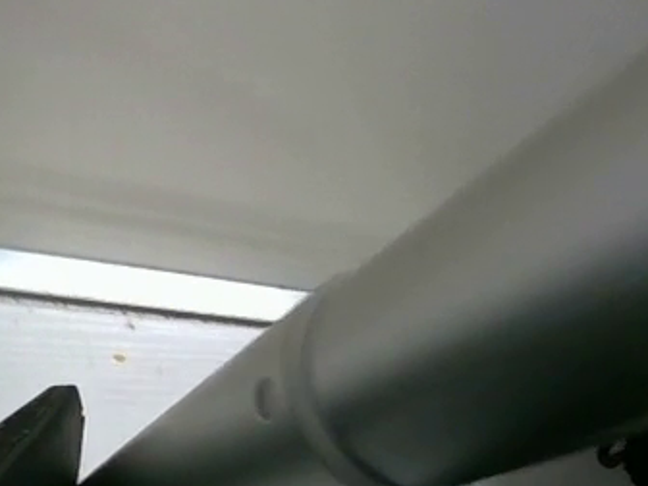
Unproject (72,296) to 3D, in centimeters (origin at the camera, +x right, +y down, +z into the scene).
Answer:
(-11.7, 2.4, 34.0)

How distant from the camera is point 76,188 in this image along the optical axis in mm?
318

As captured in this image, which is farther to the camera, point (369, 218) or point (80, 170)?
point (369, 218)

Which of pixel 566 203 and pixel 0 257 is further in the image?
pixel 0 257

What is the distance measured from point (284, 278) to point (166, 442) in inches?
12.13

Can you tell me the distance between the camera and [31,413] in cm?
11.9

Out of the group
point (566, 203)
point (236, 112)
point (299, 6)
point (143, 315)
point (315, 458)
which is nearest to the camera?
point (566, 203)

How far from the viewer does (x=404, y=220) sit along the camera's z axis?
1.272 feet

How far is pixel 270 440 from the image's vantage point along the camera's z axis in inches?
3.08

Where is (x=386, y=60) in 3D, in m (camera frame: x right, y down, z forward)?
(0.021, -0.062, 0.273)

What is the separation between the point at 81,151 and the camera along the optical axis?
29.5cm

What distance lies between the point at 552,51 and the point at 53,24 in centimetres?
16.9

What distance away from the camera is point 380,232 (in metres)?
0.40

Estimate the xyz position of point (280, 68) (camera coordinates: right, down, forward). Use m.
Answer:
(-0.016, -0.060, 0.268)

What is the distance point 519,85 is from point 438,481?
247 millimetres

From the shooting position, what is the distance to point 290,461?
77mm

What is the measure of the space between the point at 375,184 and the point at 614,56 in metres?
0.11

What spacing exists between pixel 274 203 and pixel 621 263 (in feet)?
1.01

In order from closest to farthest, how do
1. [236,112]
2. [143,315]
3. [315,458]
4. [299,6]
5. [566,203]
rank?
[566,203] < [315,458] < [299,6] < [236,112] < [143,315]

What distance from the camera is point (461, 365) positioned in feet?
0.20

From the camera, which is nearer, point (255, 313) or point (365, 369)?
point (365, 369)

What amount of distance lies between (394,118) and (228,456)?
23.4 cm

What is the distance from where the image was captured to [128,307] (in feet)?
1.14
